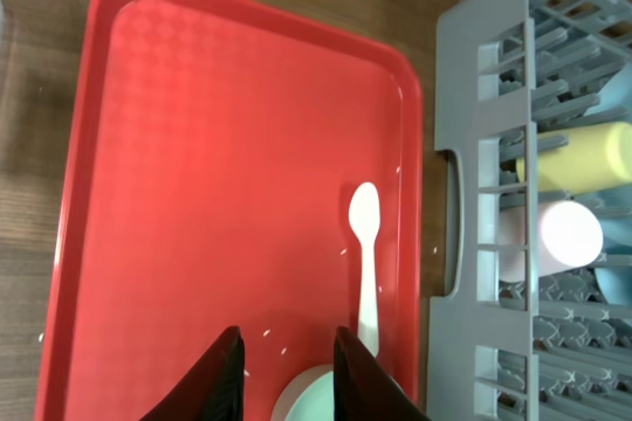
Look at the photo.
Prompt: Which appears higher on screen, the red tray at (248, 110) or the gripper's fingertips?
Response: the red tray at (248, 110)

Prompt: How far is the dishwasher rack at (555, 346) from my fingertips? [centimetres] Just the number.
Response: 44.7

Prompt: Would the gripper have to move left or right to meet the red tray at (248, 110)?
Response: left

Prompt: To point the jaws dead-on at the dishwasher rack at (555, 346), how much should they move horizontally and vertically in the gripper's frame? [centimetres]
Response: right 29.1, down 24.4

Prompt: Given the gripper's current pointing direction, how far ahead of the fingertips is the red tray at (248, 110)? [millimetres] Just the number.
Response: 257

